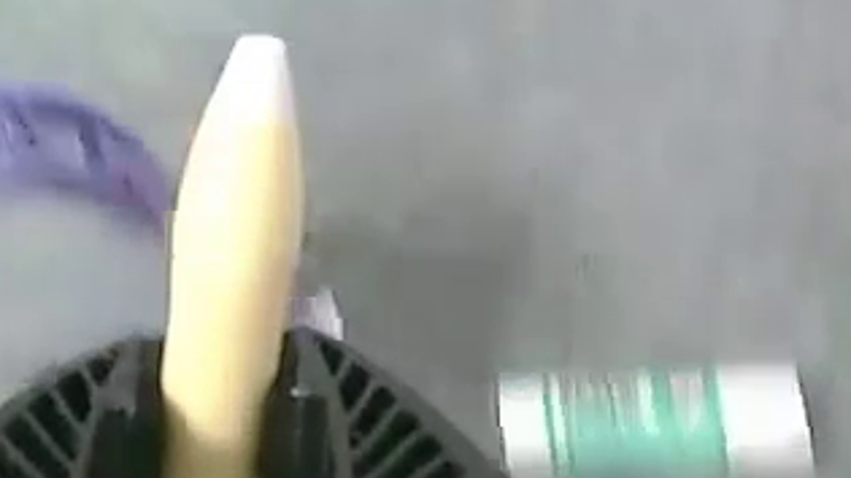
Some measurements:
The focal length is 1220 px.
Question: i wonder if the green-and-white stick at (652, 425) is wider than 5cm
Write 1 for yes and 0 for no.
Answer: 0

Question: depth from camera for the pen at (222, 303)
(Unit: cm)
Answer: roughly 11.8cm

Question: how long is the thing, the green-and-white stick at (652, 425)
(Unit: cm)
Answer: roughly 8.3cm

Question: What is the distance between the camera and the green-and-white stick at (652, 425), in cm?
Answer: roughly 35.0cm

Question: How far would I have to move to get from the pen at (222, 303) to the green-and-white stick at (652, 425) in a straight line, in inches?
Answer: roughly 10.5in

